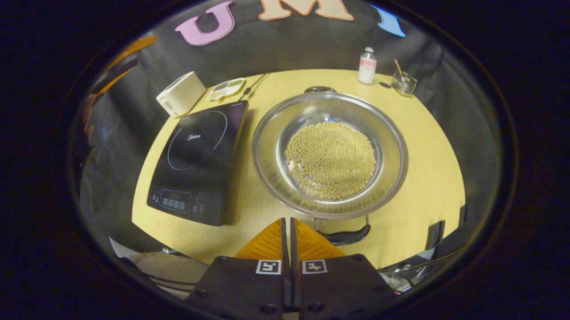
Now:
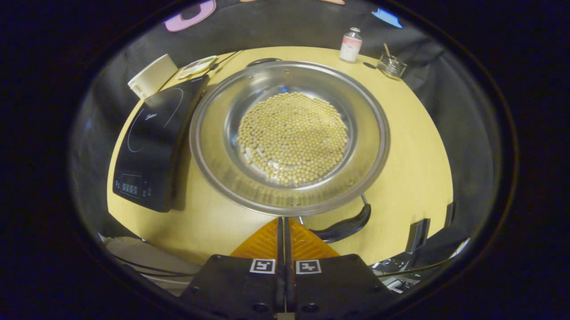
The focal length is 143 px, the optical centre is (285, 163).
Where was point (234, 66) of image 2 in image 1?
[265, 91]
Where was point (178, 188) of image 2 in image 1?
[226, 204]
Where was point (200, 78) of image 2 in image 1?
[239, 103]
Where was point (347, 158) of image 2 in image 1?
[376, 175]
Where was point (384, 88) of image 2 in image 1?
[399, 108]
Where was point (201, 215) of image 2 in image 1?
[251, 228]
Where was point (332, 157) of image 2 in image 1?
[364, 175]
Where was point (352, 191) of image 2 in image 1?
[383, 200]
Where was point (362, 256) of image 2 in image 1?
[389, 256]
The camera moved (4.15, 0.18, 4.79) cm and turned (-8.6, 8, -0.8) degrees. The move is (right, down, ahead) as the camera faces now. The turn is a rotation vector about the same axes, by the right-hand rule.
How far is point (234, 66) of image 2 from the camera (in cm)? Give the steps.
Match in image 1: (265, 91)
Lens distortion: too large to triangulate
Estimated depth ≈ 34.8 cm
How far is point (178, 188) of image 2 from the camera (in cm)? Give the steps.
Match in image 1: (226, 204)
Lens distortion: too large to triangulate
Estimated depth ≈ 20.8 cm
